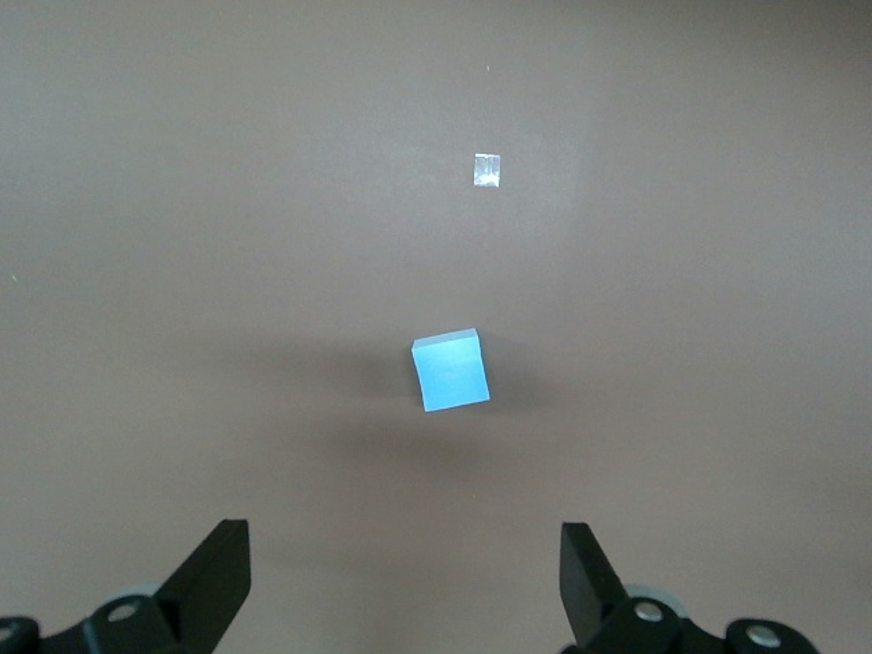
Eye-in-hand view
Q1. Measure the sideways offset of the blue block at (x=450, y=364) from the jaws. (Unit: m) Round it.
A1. right: 0.02

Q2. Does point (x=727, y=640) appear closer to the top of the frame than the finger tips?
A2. no

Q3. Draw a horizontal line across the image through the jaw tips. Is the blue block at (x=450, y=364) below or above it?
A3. above

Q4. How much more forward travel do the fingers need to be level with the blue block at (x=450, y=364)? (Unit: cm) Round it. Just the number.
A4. 32

